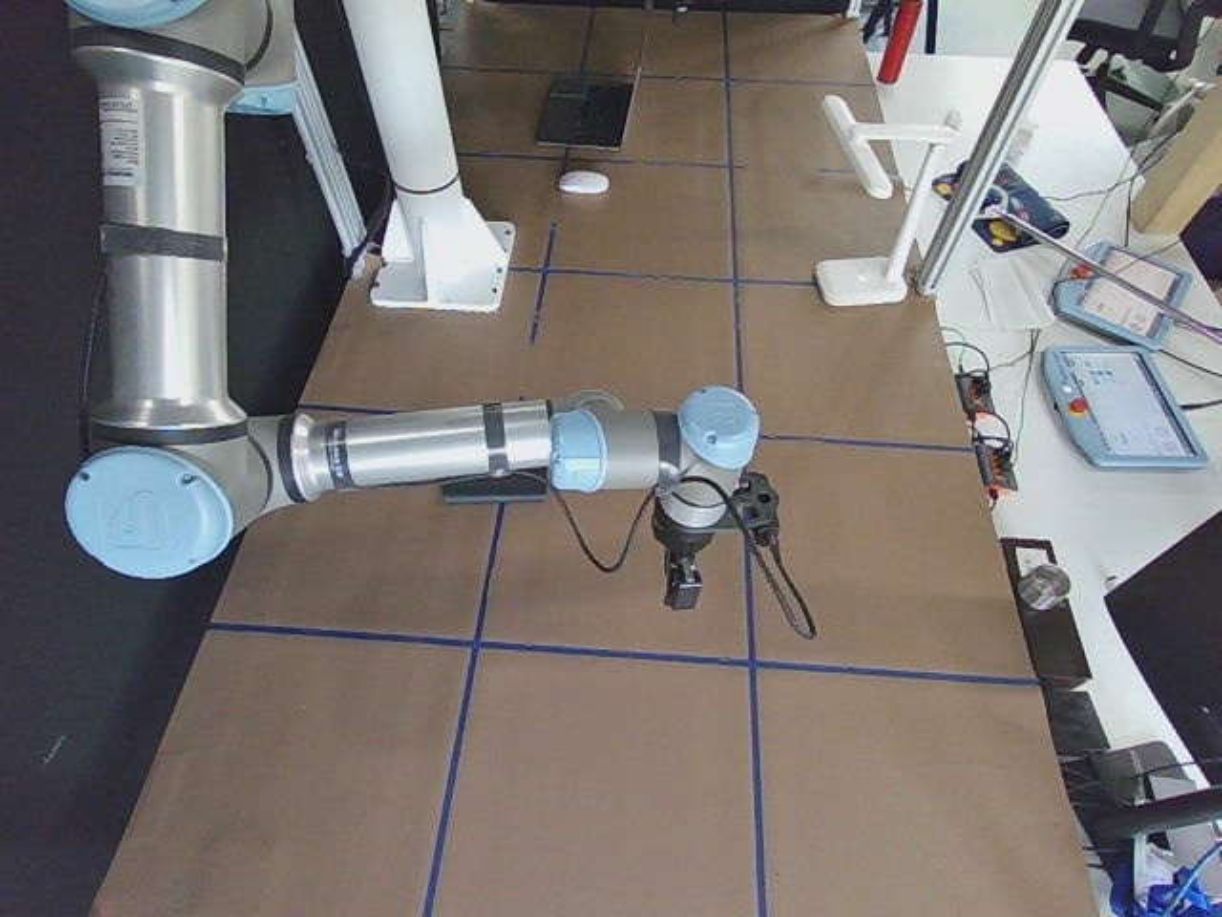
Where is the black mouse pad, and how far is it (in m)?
(491, 488), 1.151 m
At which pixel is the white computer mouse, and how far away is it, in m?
(583, 182), 1.631 m
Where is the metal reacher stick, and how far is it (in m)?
(1148, 291), 1.539 m
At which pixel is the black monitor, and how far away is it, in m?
(1171, 614), 0.896 m
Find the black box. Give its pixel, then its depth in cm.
(1053, 637), 106.8 cm
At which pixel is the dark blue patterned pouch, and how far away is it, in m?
(1005, 193), 1.761 m
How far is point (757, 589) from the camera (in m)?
1.072
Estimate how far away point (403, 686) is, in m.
0.988
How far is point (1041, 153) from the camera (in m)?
1.917
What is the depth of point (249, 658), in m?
1.011
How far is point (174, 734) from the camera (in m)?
0.955
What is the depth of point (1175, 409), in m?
1.373
